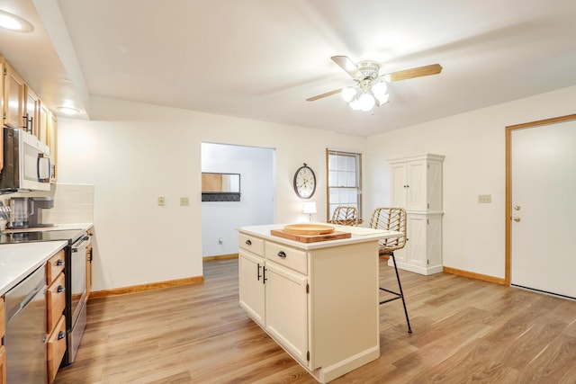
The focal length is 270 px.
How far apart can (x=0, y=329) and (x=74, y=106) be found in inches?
95.4

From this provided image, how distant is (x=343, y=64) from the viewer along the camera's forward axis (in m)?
2.00

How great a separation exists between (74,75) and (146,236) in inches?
76.4

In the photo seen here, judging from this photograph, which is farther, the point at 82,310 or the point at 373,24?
the point at 82,310

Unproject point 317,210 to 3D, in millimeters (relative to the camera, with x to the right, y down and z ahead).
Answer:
(524, 339, 4914)

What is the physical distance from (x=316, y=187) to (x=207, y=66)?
290cm

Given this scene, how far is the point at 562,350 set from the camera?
2.06 meters

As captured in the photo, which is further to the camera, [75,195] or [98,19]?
[75,195]

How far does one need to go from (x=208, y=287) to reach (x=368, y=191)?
3.53 meters

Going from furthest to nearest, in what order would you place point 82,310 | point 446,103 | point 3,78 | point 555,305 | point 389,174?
point 389,174, point 446,103, point 555,305, point 82,310, point 3,78

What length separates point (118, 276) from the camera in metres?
3.29

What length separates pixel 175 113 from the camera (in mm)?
3668

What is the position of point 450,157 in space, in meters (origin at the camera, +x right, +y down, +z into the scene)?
(2.47, -0.52, 4.17)

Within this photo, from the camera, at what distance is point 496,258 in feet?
11.9

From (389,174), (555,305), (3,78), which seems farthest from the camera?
(389,174)

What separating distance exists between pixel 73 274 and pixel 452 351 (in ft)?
9.23

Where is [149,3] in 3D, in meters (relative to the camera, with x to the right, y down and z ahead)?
(-0.86, -1.17, 1.70)

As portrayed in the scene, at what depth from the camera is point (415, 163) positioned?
4203 mm

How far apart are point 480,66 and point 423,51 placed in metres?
0.71

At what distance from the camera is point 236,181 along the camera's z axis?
534 cm

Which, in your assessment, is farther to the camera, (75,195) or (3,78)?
(75,195)

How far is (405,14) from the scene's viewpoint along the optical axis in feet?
5.90

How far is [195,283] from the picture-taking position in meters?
3.69
